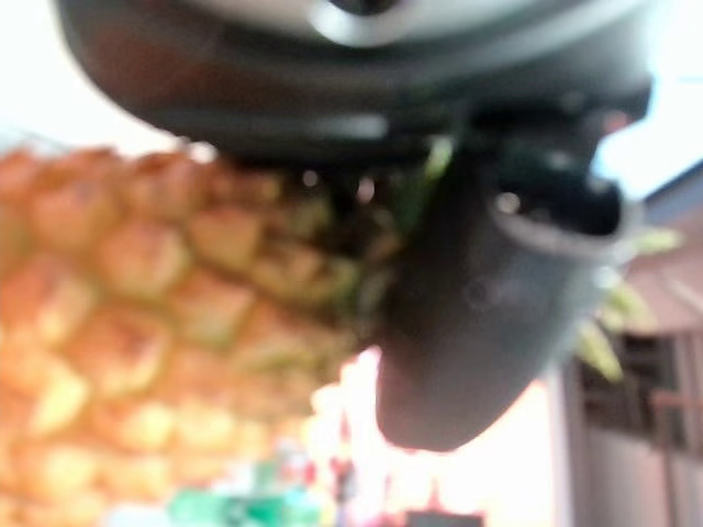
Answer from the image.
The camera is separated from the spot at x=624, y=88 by 2.0 inches.
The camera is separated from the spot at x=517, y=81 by 1.9 inches.
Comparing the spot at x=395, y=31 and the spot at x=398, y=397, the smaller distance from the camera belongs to the spot at x=395, y=31.
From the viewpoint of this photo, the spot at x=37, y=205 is 2.8 inches away.
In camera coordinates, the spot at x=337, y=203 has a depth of 3.5 inches.
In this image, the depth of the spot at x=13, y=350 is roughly 2.4 inches.
